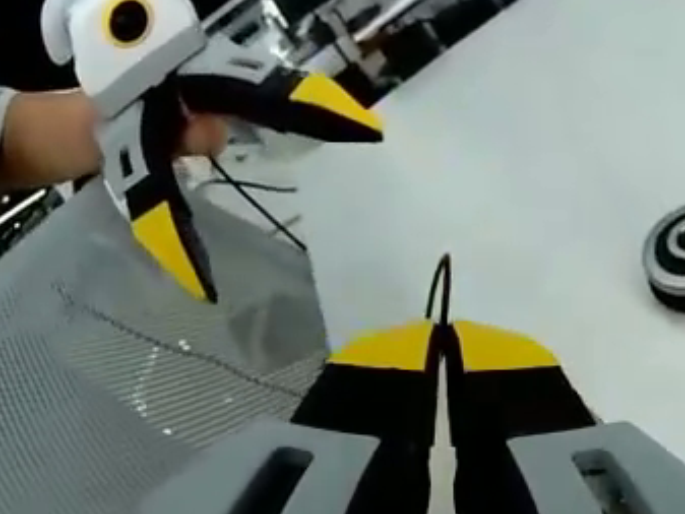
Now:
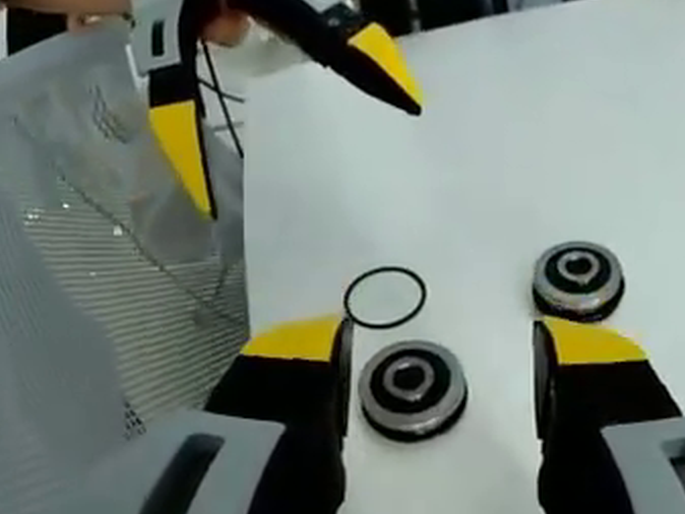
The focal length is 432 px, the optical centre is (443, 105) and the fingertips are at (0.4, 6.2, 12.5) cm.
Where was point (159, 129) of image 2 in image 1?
[145, 240]
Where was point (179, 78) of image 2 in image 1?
[153, 188]
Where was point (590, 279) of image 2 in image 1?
out of view
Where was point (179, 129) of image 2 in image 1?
[160, 233]
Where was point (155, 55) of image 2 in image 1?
[126, 177]
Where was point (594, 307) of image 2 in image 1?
out of view
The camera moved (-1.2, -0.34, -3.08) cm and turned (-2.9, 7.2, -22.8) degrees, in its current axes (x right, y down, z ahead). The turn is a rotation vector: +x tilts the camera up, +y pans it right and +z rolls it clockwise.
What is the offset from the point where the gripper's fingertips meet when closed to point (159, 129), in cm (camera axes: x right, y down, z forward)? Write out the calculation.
In image 1: (145, 240)
Lens distortion: too large to triangulate
Estimated depth ≈ 14.3 cm
Right of the camera ≈ -11.2 cm
Down from the camera ≈ 0.9 cm
Offset = (right, down, depth) − fingertips = (-11.2, 0.9, 14.3) − (0.4, 6.2, 12.5) = (-11.6, -5.3, 1.8) cm
Between the fingers? no
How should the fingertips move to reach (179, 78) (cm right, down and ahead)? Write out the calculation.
In image 1: (153, 188)
Lens distortion: too large to triangulate
Estimated depth ≈ 15.7 cm
Right of the camera ≈ -11.1 cm
Down from the camera ≈ -1.1 cm
Offset = (right, down, depth) − fingertips = (-11.1, -1.1, 15.7) − (0.4, 6.2, 12.5) = (-11.5, -7.3, 3.2) cm
Between the fingers? no
